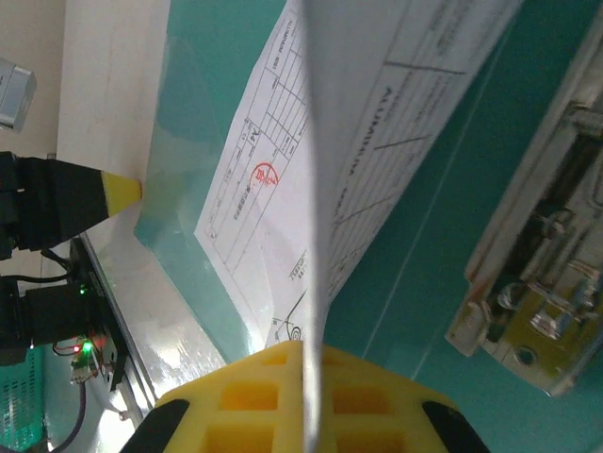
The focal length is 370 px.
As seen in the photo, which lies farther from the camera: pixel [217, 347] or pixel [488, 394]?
pixel [217, 347]

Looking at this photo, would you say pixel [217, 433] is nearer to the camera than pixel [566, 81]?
yep

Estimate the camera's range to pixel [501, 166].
approximately 10.5 centimetres

